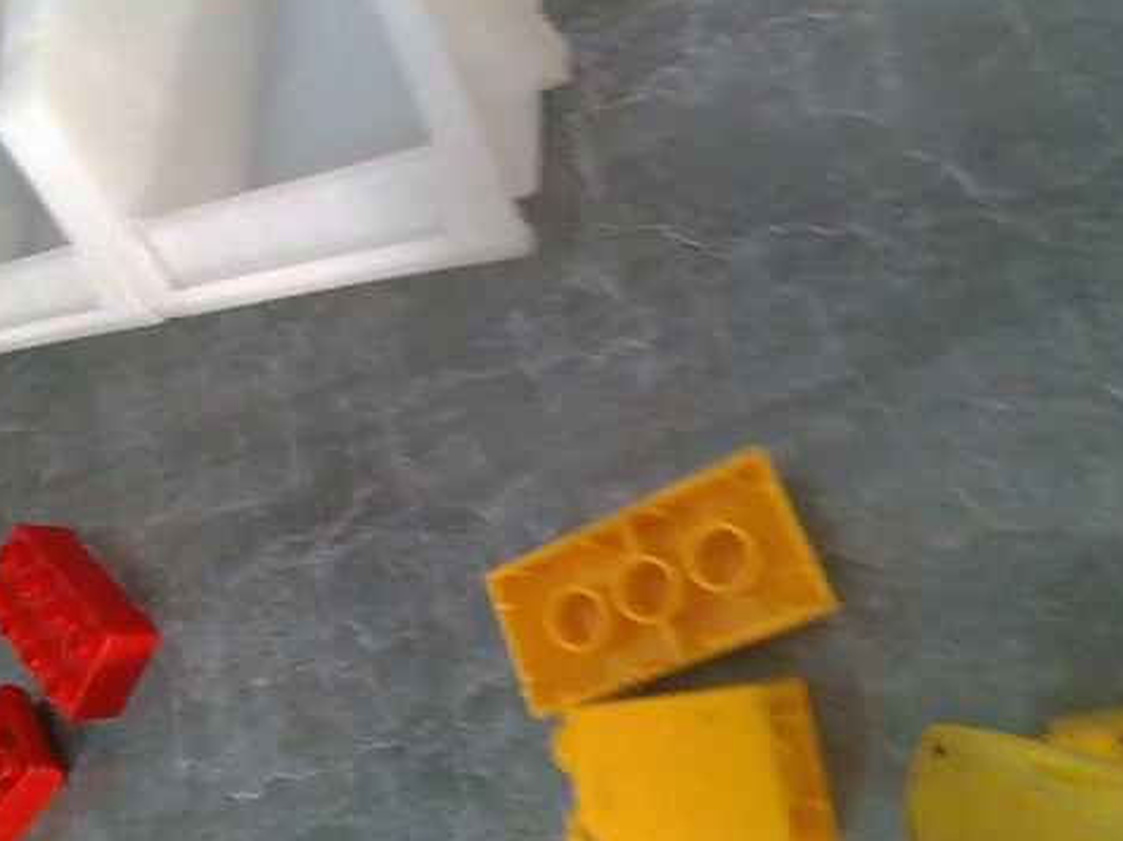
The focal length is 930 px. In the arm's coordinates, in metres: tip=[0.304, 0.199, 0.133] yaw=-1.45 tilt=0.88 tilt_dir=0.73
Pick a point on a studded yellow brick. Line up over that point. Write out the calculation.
Studded yellow brick: pixel (664, 581)
Where the gripper would land: (718, 717)
Error right in the picture ~ -0.014 m
Error up in the picture ~ 0.025 m
Picture right, in the arm's axes = (cos(yaw), sin(yaw)) = (cos(-1.45), sin(-1.45)) = (0.121, -0.993)
Picture up, in the arm's axes = (-sin(yaw), cos(yaw)) = (0.993, 0.121)
Move = error right * picture right + error up * picture up = -0.014 * (0.121, -0.993) + 0.025 * (0.993, 0.121) = (0.023, 0.017) m
New position = tip + move = (0.304, 0.199) + (0.023, 0.017) = (0.327, 0.216) m
Distance to move = sqrt(0.023**2 + 0.017**2) = 0.029 m
Lined up to begin with (within 0.02 m)? 0.029 >= 0.02, so no
